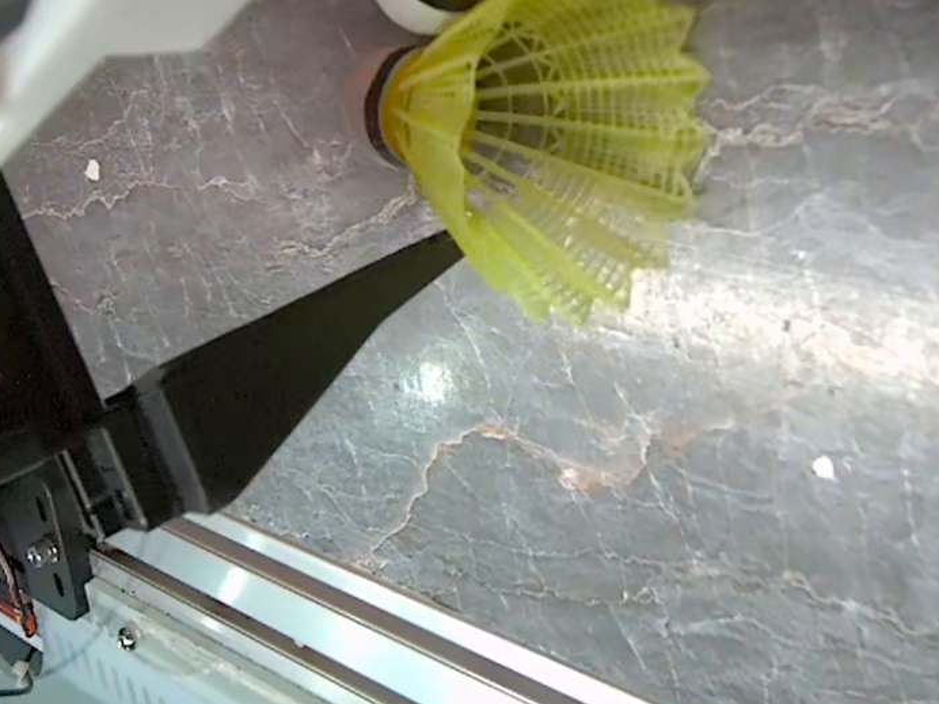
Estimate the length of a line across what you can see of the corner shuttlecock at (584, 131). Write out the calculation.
True span ≈ 5.9 cm
Endpoints: (441, 214), (700, 65)
Apparent span = √((700 - 441)² + (214 - 65)²) = 299 px
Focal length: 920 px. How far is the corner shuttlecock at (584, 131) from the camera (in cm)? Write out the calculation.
Distance from the camera = focal length × true span / apparent span = 920 × 5.9 / 299 = 18.2 cm
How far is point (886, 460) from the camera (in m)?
0.190
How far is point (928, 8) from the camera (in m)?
0.161
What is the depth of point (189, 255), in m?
0.296
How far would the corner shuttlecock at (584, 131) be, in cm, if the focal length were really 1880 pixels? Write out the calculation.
Distance from the camera = focal length × true span / apparent span = 1880 × 5.9 / 299 = 37.1 cm
